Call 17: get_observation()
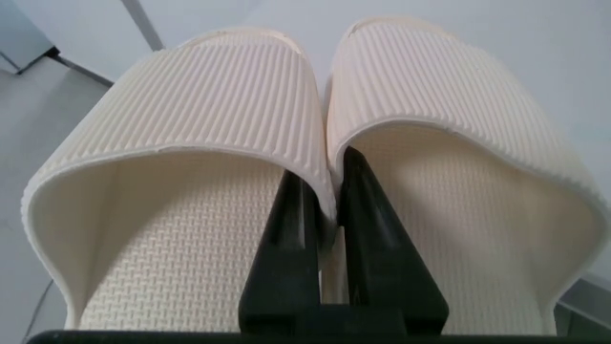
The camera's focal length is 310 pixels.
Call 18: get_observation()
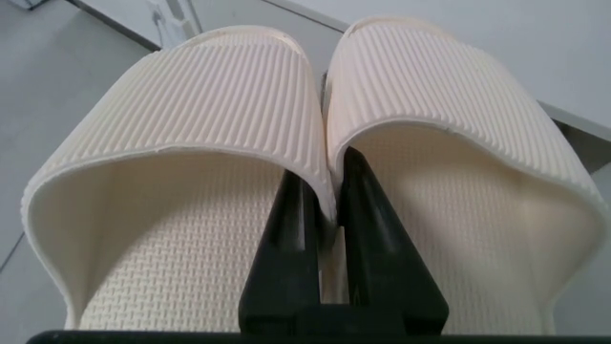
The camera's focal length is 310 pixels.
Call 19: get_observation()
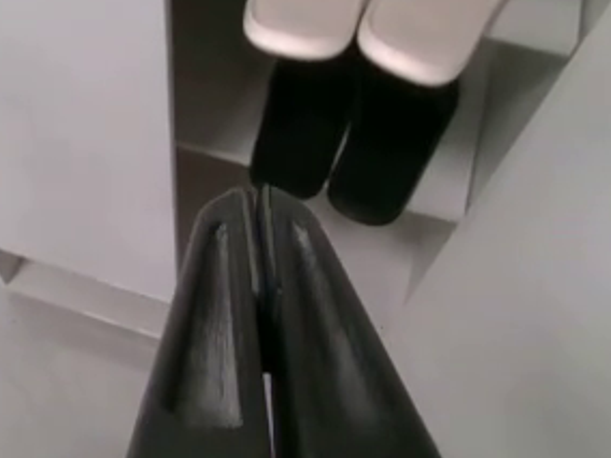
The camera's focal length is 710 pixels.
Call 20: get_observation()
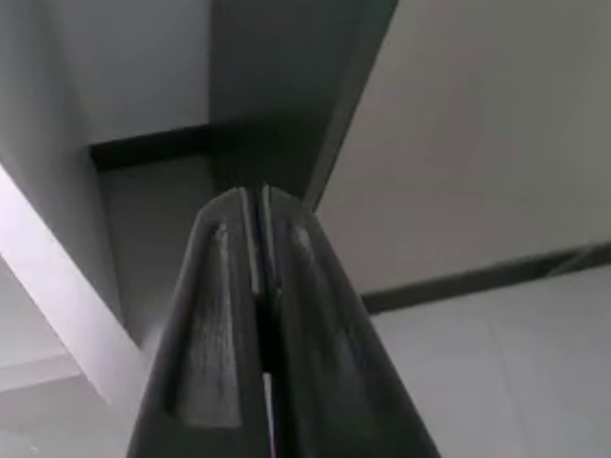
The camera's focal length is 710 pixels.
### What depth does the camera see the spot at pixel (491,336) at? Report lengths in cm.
~105cm

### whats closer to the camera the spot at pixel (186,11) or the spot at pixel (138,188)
the spot at pixel (186,11)

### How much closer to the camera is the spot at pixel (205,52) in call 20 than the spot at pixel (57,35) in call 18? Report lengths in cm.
84cm

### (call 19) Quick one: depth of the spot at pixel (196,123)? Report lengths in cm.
~73cm

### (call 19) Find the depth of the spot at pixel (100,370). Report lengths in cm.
~100cm

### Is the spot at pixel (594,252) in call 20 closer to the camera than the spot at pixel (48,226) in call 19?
nope

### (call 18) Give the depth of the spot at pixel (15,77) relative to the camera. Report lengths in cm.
~154cm

